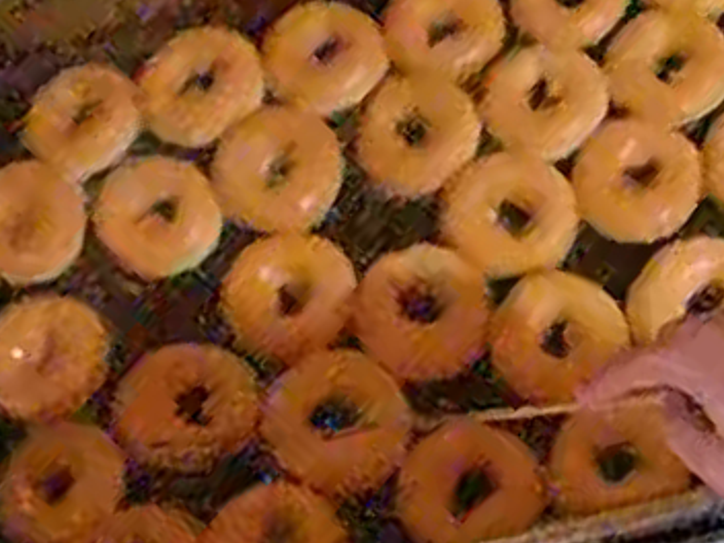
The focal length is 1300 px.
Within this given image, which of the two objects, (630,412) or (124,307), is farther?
(124,307)

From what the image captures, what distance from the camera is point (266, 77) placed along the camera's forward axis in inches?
38.79

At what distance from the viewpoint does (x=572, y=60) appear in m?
0.948

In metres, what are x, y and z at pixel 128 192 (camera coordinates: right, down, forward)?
(-0.170, -0.058, 0.959)

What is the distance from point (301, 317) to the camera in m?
0.922

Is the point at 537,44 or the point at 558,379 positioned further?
the point at 537,44

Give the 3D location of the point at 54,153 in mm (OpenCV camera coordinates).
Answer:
(-224, -86, 961)

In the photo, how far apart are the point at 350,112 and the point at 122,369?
25.2 cm

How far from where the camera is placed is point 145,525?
2.811 feet

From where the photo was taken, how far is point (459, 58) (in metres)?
0.968

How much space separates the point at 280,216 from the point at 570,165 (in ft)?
0.697

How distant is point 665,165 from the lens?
89.6cm

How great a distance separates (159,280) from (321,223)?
0.123 metres

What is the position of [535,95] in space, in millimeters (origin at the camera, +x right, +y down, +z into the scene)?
(127, -128, 948)

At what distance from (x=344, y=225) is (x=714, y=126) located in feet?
0.887

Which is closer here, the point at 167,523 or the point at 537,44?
the point at 167,523

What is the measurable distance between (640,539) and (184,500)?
30.0cm

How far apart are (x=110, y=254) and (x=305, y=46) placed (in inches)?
8.44

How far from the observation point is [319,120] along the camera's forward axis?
38.25 inches

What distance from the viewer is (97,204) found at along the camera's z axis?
3.133ft

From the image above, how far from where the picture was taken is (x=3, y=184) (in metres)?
0.946
